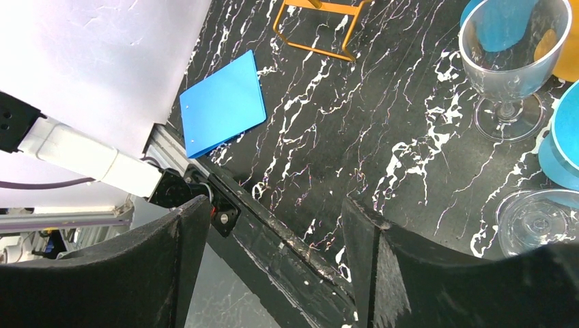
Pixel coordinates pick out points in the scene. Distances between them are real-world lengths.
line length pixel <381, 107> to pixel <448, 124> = 9.4 cm
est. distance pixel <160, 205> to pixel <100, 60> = 36.5 cm
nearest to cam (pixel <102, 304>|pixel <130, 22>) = pixel <102, 304>
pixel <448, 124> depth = 37.8 cm
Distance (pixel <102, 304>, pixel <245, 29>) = 64.6 cm
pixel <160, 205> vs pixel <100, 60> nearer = pixel <160, 205>
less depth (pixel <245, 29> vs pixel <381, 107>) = pixel <381, 107>
